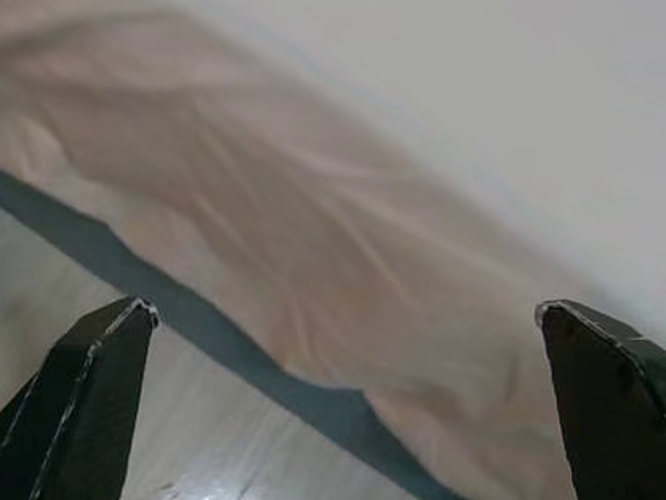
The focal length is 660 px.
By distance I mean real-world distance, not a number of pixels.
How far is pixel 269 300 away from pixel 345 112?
15.6 centimetres

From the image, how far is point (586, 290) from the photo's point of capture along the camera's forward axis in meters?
0.295

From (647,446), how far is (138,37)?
319 millimetres

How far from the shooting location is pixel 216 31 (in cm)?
32.9

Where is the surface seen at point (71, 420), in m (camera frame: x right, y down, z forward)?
(-0.031, 0.020, 0.076)

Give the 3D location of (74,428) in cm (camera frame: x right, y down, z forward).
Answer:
(-3.1, 2.1, 7.5)

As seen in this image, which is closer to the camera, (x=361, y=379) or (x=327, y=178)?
(x=327, y=178)

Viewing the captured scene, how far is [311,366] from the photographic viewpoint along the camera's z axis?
1.490ft

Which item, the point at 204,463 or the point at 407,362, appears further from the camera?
the point at 204,463

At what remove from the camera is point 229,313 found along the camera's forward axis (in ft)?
1.573

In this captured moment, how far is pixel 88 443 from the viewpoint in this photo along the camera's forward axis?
0.261 ft

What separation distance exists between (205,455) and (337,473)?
138mm

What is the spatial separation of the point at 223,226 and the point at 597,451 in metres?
0.323

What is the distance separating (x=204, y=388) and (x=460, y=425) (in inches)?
14.40

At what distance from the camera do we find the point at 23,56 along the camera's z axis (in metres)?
0.382

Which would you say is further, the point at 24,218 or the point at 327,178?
the point at 24,218

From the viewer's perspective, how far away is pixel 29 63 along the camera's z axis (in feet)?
1.251

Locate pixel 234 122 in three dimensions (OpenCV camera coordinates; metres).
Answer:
(-0.050, -0.065, 0.328)

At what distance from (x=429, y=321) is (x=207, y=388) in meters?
0.412

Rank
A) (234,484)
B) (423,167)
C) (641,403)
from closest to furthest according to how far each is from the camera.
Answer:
(641,403) → (423,167) → (234,484)

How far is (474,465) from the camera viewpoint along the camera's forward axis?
1.369 ft

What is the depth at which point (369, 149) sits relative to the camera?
0.312m

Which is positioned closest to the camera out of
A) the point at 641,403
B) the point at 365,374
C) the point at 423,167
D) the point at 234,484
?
the point at 641,403
